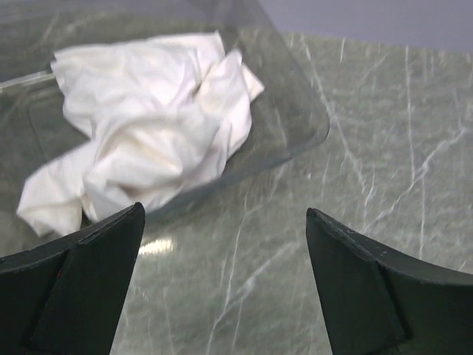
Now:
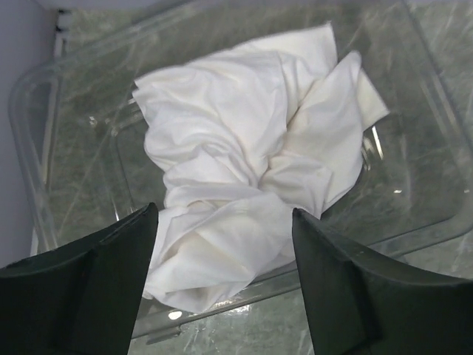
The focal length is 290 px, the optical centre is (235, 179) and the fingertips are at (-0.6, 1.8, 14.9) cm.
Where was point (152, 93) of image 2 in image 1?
[72, 65]
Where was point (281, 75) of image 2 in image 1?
[187, 56]
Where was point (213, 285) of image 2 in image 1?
[147, 186]
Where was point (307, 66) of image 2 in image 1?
[205, 54]
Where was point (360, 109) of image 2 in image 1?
[246, 85]
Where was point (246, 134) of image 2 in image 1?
[161, 94]
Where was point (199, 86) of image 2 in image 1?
[119, 60]
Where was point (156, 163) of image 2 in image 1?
[75, 124]
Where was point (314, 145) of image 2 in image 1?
[216, 103]
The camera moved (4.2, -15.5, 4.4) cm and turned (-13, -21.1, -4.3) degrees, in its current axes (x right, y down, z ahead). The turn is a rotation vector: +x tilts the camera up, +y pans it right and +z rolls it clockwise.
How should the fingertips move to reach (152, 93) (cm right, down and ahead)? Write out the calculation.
Match in image 1: (72, 65)
Lens distortion: small
With the camera's turn undone = (72, 65) rotated by (13, 21.1, 4.3) degrees = (193, -8)
Disparity in y = -8 - 93 = -101 px
Pixels from centre = -8 - 179 = -187 px
Depth = (focal length * move down - pixels from centre * move ahead) / disparity = (290 * (-15.5) - (-187) * 4.4) / (-101) = (-4495 - (-822.8)) / (-101) = -3672.2 / (-101) = 36.4 cm
Right of the camera = (x - centre x) * depth / focal length = (152 - 235) * 36.4 / 290 = -10.4 cm
Down from the camera = (y - centre y) * depth / focal length = (93 - 179) * 36.4 / 290 = -10.8 cm
From the fingertips = (right, down, depth) - fingertips = (-10.4, -10.8, 36.4) - (-0.6, 1.8, 14.9) = (-9.8, -12.6, 21.5) cm
Between the fingers? no
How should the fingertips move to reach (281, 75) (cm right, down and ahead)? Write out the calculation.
Match in image 1: (187, 56)
Lens distortion: small
With the camera's turn undone = (187, 56) rotated by (13, 21.1, 4.3) degrees = (310, -34)
Disparity in y = -34 - 75 = -109 px
Pixels from centre = -34 - 179 = -213 px
Depth = (focal length * move down - pixels from centre * move ahead) / disparity = (290 * (-15.5) - (-213) * 4.4) / (-109) = (-4495 - (-937.2)) / (-109) = -3557.8 / (-109) = 32.6 cm
Right of the camera = (x - centre x) * depth / focal length = (281 - 235) * 32.6 / 290 = 5.2 cm
Down from the camera = (y - centre y) * depth / focal length = (75 - 179) * 32.6 / 290 = -11.7 cm
From the fingertips = (right, down, depth) - fingertips = (5.2, -11.7, 32.6) - (-0.6, 1.8, 14.9) = (5.8, -13.5, 17.7) cm
Between the fingers? no
